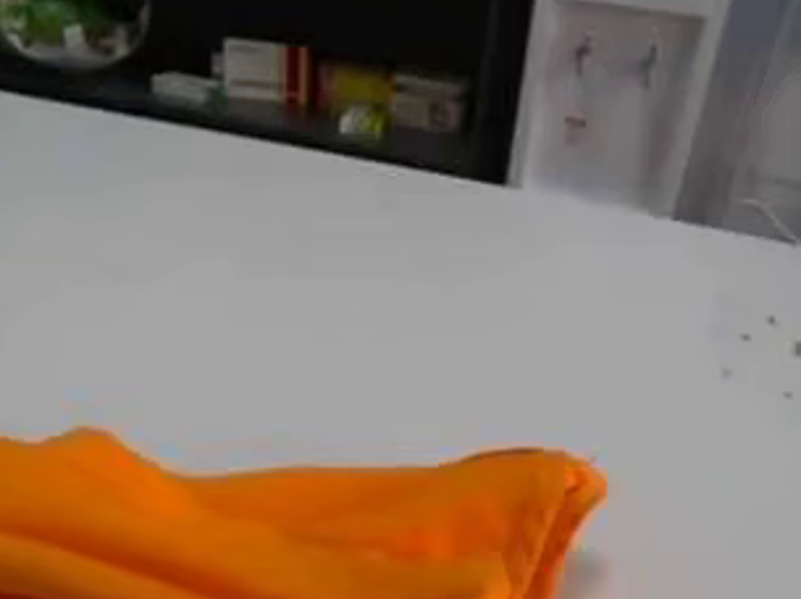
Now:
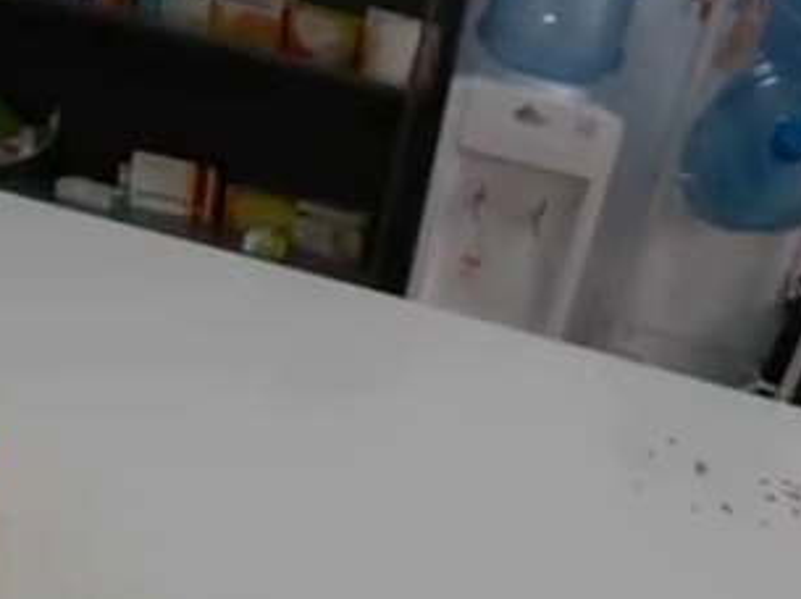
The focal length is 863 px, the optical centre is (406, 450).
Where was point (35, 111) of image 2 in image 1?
[126, 9]
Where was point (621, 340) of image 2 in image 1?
[741, 195]
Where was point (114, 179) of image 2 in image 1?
[207, 71]
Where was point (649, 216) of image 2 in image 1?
[777, 51]
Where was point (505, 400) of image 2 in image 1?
[591, 289]
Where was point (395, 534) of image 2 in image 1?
[468, 443]
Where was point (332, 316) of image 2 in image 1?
[411, 211]
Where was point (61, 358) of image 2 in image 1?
[143, 281]
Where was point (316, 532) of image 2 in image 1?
[388, 445]
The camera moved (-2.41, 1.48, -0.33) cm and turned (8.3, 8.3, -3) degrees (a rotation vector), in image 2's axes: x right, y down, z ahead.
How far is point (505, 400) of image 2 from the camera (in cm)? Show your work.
In image 1: (591, 289)
Lens distortion: small
Without the rotation = (591, 289) rotated by (-8.3, -8.3, 3) degrees = (466, 424)
Disparity in x = 466 - 505 = -39 px
Pixels from centre = 466 - 406 = 60 px
Depth = (focal length * move right - pixels from centre * move ahead) / disparity = (863 * (-2.41) - 60 * (-0.33)) / (-39) = (-2079.83 - (-19.8)) / (-39) = -2060.03 / (-39) = 52.8 cm
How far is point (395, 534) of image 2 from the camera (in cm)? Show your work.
In image 1: (468, 443)
Lens distortion: small
Without the rotation = (468, 443) rotated by (-8.3, -8.3, 3) degrees = (340, 569)
Disparity in x = 340 - 395 = -55 px
Pixels from centre = 340 - 406 = -66 px
Depth = (focal length * move right - pixels from centre * move ahead) / disparity = (863 * (-2.41) - (-66) * (-0.33)) / (-55) = (-2079.83 - 21.78) / (-55) = -2101.61 / (-55) = 38.2 cm
